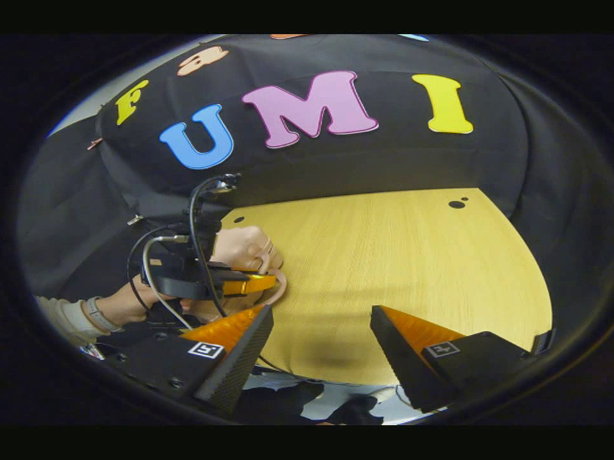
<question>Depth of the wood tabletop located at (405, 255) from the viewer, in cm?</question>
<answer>41.3 cm</answer>
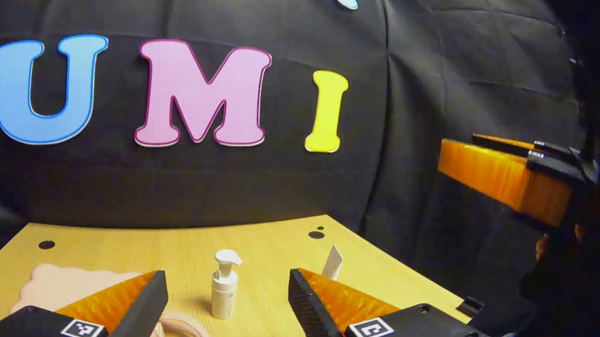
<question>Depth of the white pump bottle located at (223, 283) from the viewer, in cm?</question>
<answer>35.6 cm</answer>
